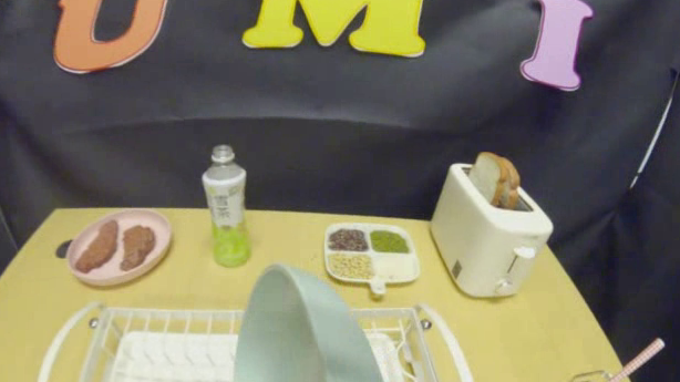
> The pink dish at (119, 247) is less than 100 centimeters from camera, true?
Yes
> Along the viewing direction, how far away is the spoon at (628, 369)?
25.4 centimeters
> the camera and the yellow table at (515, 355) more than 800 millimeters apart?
No
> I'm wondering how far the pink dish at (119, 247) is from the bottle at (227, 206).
28.1 centimeters
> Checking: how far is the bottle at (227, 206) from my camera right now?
53.0 centimeters
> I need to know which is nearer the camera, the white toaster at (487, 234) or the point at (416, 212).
The white toaster at (487, 234)
